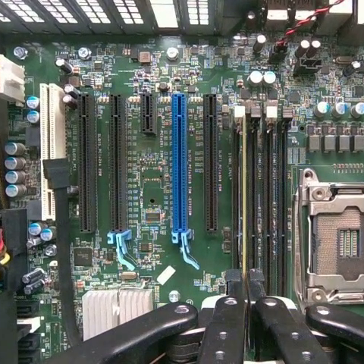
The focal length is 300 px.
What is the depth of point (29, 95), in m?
0.197
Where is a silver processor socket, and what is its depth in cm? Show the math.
Location: (348, 243)
Edge pixels: (348, 183), (348, 304)
Size in pixels = 304 - 183 = 121 px
Real size ~ 8.3 cm
Depth = focal length * real size / size in pixels = 300 * 8.3 / 121 = 20.6 cm
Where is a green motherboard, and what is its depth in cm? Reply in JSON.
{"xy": [153, 187], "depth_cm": 20.3}
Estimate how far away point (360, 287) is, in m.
0.206
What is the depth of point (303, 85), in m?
0.206
